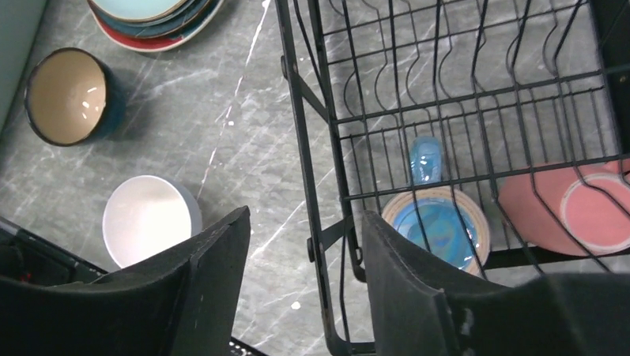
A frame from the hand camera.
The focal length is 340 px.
whats closer to the camera the spot at (228, 330) or the spot at (589, 15)
=> Closer: the spot at (228, 330)
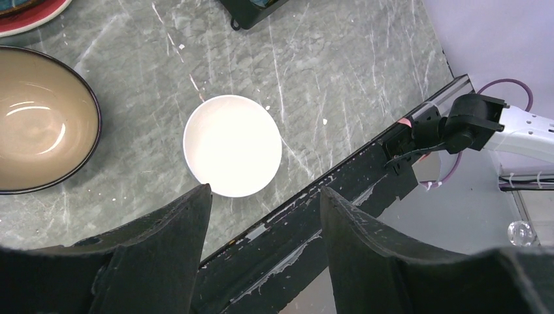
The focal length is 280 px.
whats closer to the camera the spot at (124, 162) or the spot at (374, 296)
=> Closer: the spot at (374, 296)
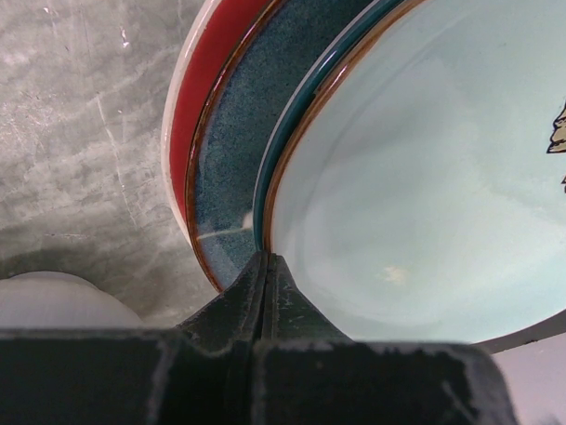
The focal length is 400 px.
whats closer to the camera the spot at (494, 210) or the spot at (391, 46)
=> Closer: the spot at (391, 46)
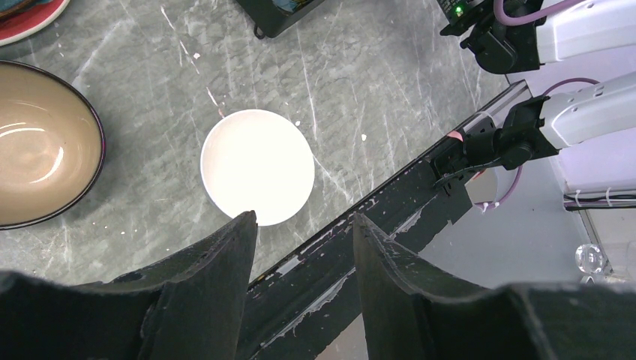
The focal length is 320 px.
whats closer to the camera the spot at (98, 160) or the spot at (403, 85)
=> Closer: the spot at (98, 160)
